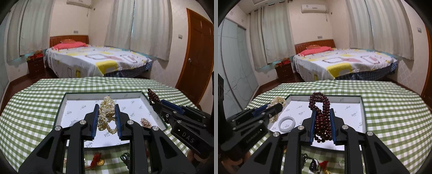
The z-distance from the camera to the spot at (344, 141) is 0.060 meters.
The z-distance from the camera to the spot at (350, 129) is 0.069 meters.
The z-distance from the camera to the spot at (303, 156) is 0.158 meters.
